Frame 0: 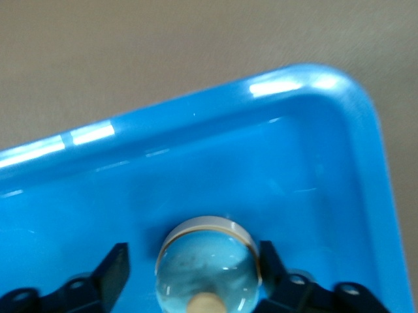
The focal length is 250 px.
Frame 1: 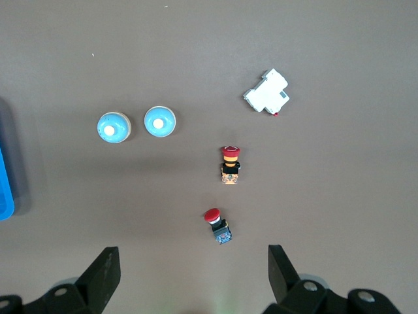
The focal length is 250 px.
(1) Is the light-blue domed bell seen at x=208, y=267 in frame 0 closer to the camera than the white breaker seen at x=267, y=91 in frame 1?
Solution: Yes
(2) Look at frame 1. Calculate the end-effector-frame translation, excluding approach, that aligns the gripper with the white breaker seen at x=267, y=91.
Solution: 4.9 inches to the right, 5.9 inches up
